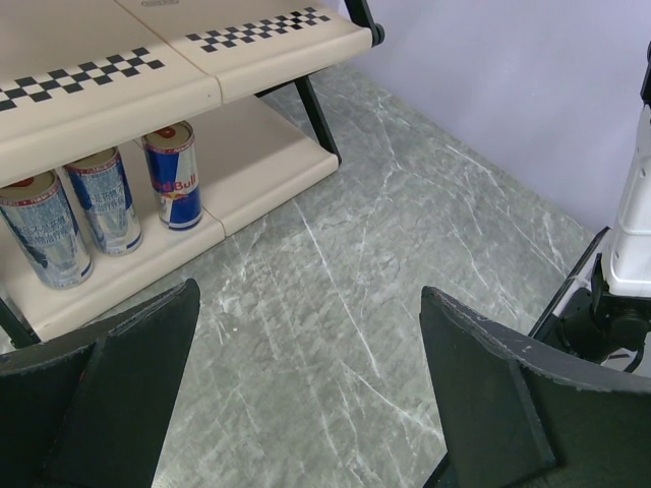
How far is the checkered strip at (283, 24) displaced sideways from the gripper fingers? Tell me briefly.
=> Around 1.8 inches to the left.
